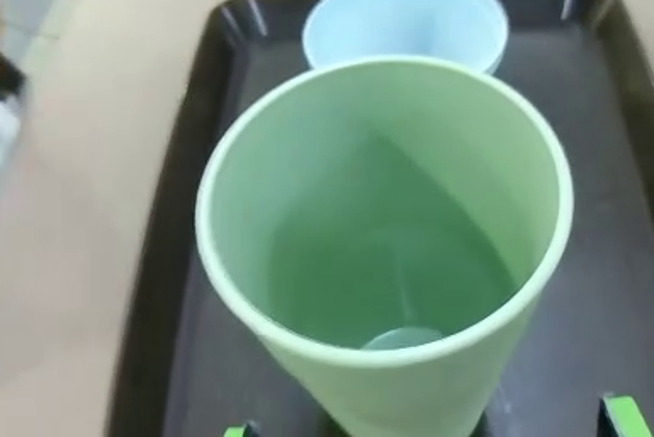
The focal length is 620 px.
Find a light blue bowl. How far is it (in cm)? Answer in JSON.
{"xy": [408, 12], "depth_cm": 35.8}
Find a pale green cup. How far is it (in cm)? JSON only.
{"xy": [384, 199], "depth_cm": 20.6}
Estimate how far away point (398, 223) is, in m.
0.217
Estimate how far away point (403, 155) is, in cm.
19.0
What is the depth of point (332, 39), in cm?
34.1
